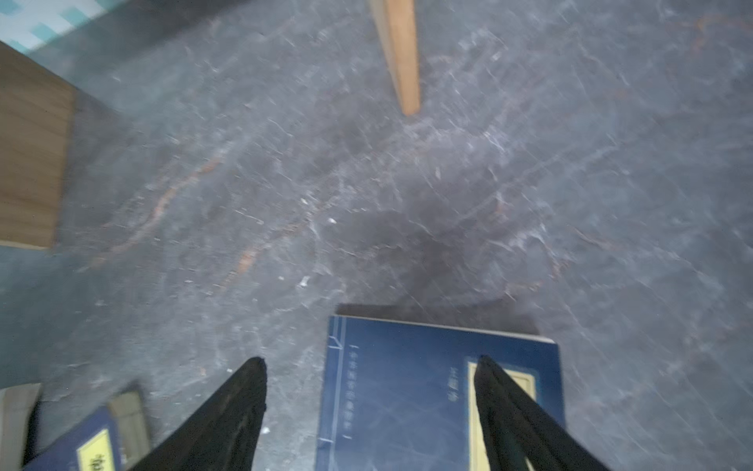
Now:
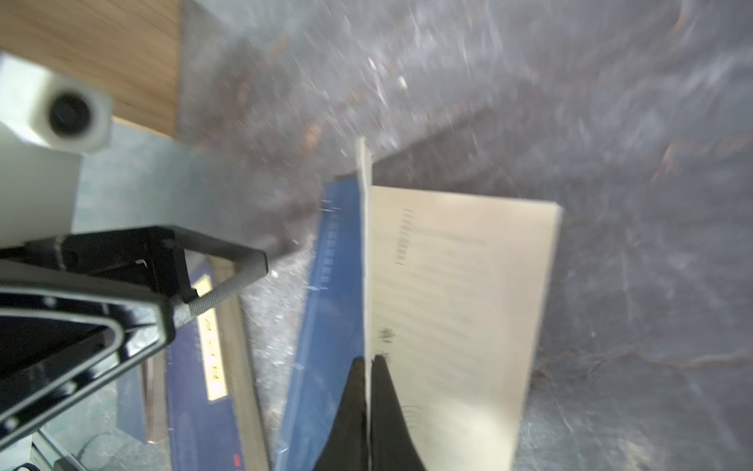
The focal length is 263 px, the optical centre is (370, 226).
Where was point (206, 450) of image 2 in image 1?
out of view
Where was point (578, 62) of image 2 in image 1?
[452, 223]
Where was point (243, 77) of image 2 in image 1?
[161, 191]
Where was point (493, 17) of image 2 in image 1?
[396, 183]
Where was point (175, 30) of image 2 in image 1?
[62, 126]
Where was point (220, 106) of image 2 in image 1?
[129, 218]
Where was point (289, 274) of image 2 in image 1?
hidden
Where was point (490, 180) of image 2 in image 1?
[408, 305]
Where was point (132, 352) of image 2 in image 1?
moved
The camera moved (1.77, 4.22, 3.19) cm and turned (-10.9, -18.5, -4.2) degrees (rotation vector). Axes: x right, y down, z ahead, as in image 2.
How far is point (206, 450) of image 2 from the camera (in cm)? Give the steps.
Match in image 1: out of view, so can't triangulate
Depth by eye ≈ 21.1 cm
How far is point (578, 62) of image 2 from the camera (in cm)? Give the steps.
Match in image 1: (452, 223)
Lens distortion: small, but non-square pixels can throw off triangulation
Depth by eye ≈ 11.9 cm
